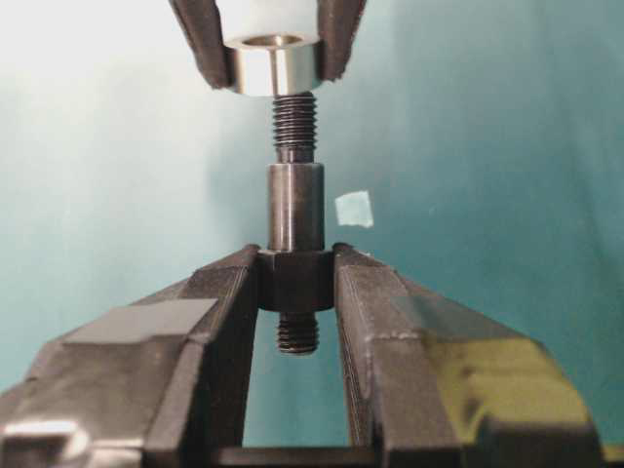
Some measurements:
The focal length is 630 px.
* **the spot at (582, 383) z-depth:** 0.184 m
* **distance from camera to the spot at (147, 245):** 0.202 m
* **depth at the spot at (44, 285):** 0.202 m
